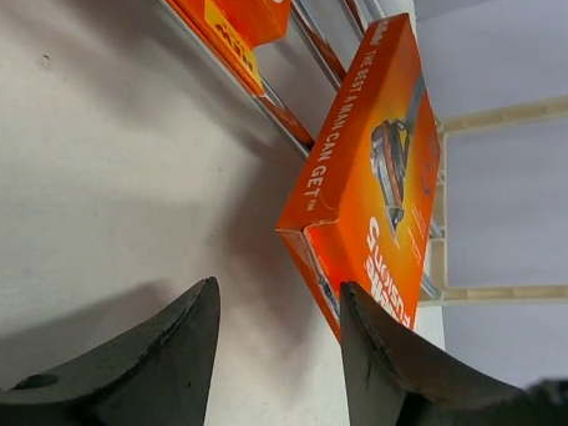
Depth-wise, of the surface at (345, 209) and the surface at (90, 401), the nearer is the surface at (90, 401).
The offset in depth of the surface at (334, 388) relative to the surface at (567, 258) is -26.9 centimeters.
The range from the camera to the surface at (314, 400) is 25.5 centimeters.
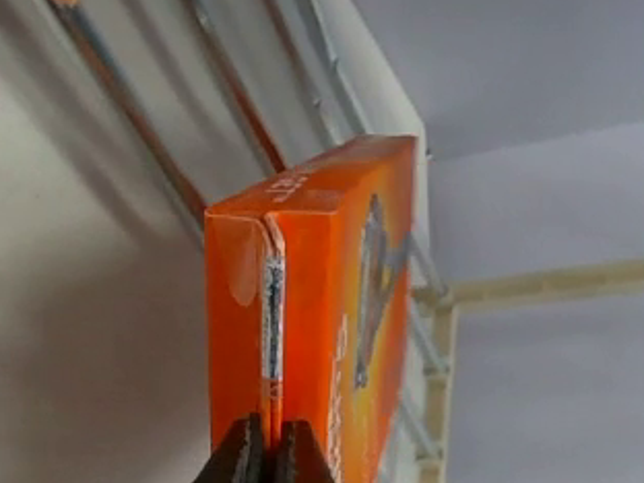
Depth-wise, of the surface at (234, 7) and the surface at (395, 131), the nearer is the surface at (234, 7).
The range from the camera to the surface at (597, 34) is 56.2 centimeters.
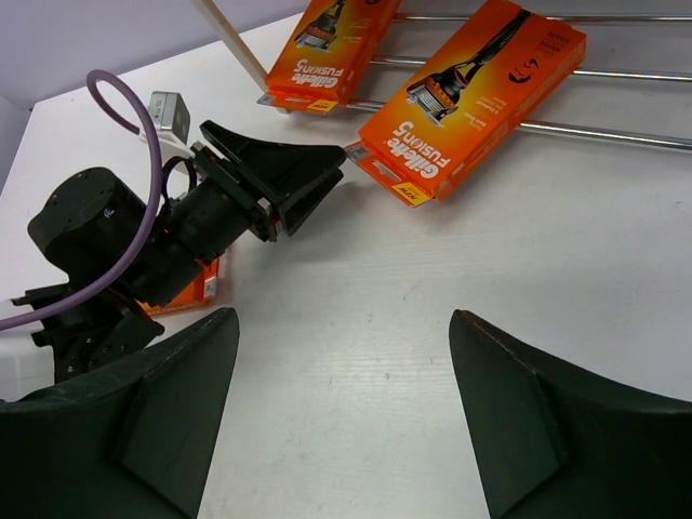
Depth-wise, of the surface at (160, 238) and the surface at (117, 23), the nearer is the surface at (160, 238).
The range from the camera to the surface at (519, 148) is 38.1 centimeters.
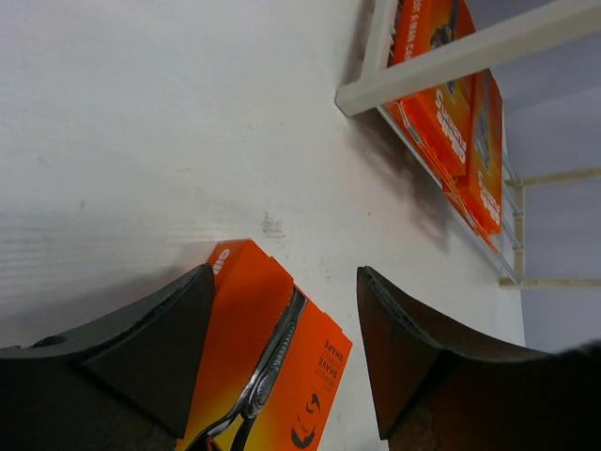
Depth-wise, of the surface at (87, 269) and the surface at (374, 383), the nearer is the surface at (374, 383).
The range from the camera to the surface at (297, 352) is 18.4 centimeters.
